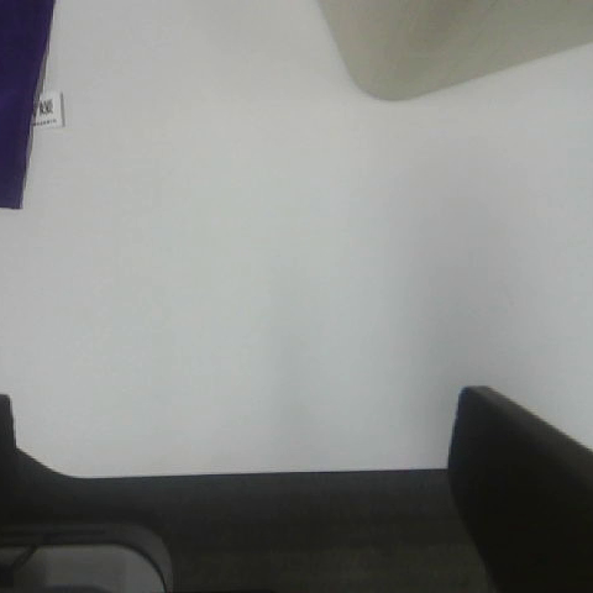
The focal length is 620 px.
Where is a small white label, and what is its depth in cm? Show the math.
Location: (48, 110)
Edge pixels: (47, 93), (48, 126)
Size in pixels = √((48 − 47)² + (126 − 93)²) = 33 px
Actual size ≈ 2.3 cm
Distance = focal length × actual size ÷ size in pixels = 620 × 2.3 ÷ 33 = 43.2 cm
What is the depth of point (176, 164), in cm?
39.5
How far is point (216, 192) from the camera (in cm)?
39.2
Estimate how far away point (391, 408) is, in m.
0.370
